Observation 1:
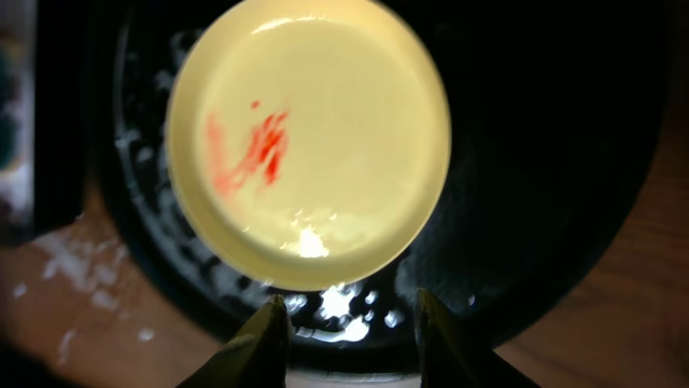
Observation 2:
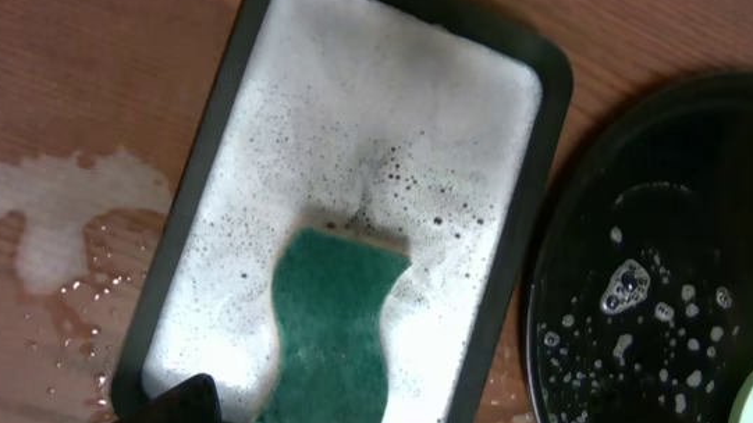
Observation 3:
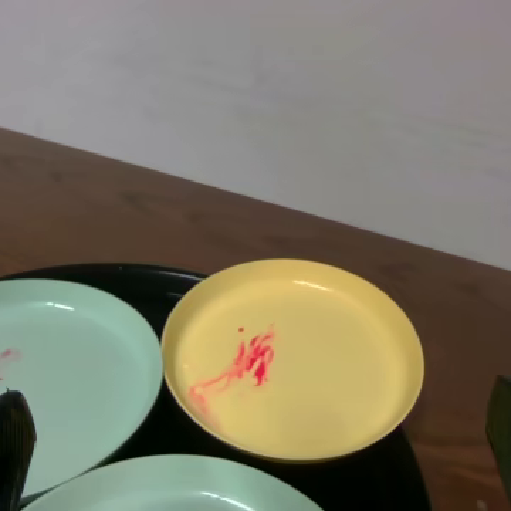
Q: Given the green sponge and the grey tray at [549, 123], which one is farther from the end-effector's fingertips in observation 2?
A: grey tray
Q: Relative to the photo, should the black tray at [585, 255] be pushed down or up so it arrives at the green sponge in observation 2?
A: down
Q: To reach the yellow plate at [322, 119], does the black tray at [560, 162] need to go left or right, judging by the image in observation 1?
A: left
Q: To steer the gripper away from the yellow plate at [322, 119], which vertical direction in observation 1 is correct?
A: down
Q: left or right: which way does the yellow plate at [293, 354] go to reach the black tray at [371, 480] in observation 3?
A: right
